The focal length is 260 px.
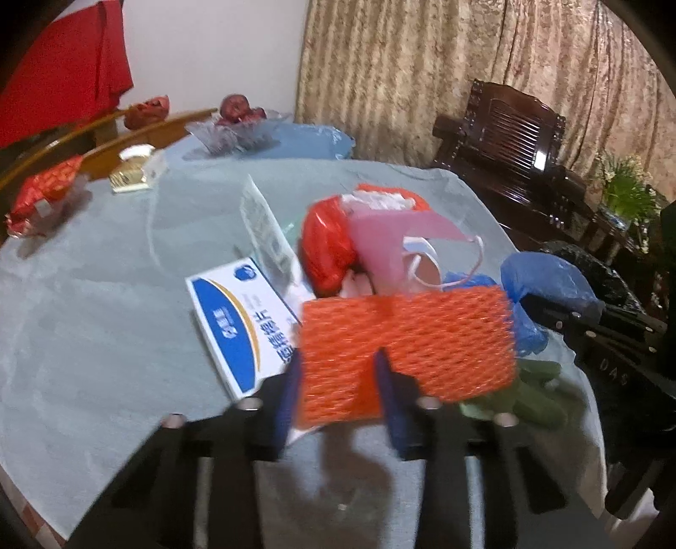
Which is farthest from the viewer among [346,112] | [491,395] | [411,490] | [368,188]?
[346,112]

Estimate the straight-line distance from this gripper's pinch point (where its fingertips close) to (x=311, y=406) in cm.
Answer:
3.1

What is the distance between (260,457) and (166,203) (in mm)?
404

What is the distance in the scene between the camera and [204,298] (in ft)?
0.508

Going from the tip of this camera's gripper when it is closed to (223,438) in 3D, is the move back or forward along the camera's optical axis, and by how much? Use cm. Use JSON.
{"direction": "back", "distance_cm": 7.3}

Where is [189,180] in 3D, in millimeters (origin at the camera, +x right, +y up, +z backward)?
(-273, 194, -387)

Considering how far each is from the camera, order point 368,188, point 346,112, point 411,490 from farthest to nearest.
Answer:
point 346,112 → point 368,188 → point 411,490

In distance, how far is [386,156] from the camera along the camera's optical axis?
77.25 inches

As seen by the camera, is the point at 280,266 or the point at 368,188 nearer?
the point at 280,266

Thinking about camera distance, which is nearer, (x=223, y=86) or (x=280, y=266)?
(x=280, y=266)

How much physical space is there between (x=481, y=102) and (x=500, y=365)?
6.062ft

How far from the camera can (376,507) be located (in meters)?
0.104

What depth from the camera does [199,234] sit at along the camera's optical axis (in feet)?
0.885

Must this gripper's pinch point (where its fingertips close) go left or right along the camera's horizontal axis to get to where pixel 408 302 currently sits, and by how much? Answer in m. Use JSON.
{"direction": "right", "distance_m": 0.036}

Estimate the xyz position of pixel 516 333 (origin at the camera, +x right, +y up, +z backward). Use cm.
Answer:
(11.7, -3.1, -14.0)

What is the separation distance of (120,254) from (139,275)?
0.225ft

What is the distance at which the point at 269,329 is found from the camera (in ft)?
0.472

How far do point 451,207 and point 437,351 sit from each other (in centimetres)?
30.6

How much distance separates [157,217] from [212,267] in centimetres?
16.9

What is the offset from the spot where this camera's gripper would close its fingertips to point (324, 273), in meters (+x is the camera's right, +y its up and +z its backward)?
(-0.009, 0.044, -0.048)

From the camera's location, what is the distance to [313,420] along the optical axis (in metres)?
0.109

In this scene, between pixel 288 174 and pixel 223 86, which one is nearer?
pixel 288 174

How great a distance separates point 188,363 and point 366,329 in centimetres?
13.1

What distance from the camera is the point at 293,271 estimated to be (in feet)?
0.567

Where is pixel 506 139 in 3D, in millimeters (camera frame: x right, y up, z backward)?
(1093, 960, -1217)

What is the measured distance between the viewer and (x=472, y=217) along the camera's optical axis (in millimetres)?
327

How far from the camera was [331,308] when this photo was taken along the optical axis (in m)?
0.126
